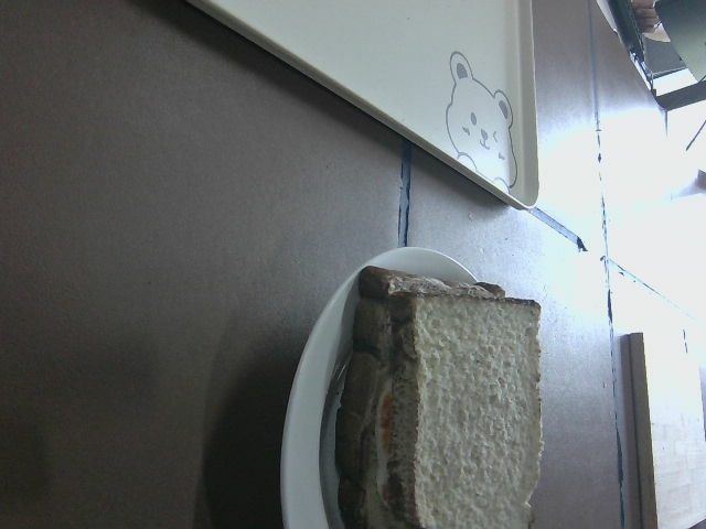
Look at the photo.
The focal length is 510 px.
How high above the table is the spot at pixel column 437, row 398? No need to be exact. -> 7 centimetres
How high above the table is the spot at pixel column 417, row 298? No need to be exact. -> 7 centimetres
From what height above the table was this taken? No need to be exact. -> 19 centimetres
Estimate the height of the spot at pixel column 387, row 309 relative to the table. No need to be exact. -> 5 centimetres
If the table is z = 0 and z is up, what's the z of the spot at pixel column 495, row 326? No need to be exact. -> 7 centimetres
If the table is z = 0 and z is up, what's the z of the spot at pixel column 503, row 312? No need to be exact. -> 7 centimetres
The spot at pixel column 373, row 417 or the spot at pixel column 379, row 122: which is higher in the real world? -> The spot at pixel column 373, row 417
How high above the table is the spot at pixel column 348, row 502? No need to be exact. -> 3 centimetres
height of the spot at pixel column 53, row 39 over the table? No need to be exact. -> 0 centimetres
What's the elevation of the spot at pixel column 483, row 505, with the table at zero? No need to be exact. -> 6 centimetres
